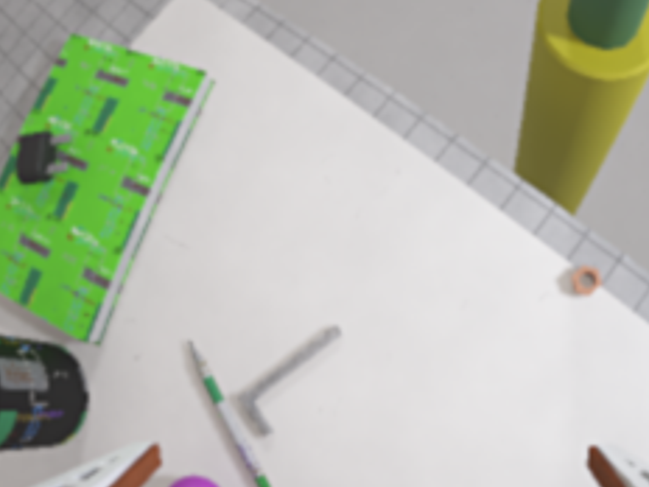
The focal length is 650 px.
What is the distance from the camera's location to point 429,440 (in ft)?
1.203

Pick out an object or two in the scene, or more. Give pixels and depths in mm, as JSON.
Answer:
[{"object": "pen", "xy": [230, 421], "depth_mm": 390}, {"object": "nut", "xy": [577, 284], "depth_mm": 357}, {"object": "hex key", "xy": [283, 373], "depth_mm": 389}, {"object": "book", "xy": [104, 188], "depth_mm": 436}]

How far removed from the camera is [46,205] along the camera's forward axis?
1.461 feet

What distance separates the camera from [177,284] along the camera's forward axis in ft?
1.394

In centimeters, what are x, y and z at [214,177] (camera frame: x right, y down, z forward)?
(-7.6, -4.4, 43.5)

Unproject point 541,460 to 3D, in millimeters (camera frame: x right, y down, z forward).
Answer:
(124, 128, 349)

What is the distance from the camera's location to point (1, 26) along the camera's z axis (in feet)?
1.718

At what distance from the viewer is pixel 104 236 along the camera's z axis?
1.402 feet

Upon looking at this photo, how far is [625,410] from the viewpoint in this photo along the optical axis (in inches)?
13.50

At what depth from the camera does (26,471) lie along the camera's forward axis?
42.4cm

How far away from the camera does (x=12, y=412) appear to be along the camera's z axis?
1.114ft
